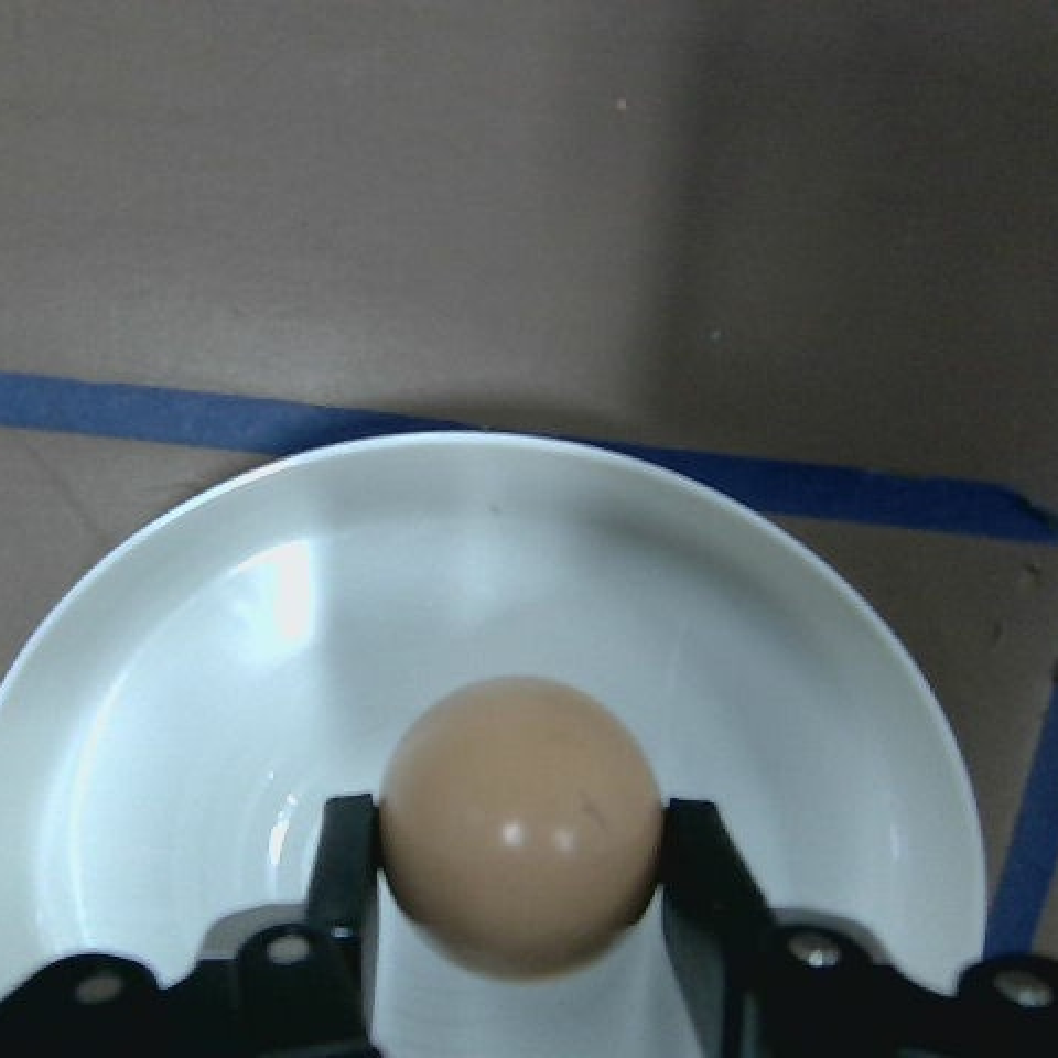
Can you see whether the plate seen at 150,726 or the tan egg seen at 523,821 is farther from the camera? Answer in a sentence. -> Between the plate seen at 150,726 and the tan egg seen at 523,821, the greater distance from the camera belongs to the plate.
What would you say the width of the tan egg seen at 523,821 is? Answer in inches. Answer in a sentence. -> The real width of the tan egg seen at 523,821 is roughly 1.6 inches.
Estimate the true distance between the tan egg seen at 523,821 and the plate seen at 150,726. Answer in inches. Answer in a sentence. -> The tan egg seen at 523,821 and the plate seen at 150,726 are 3.5 inches apart.
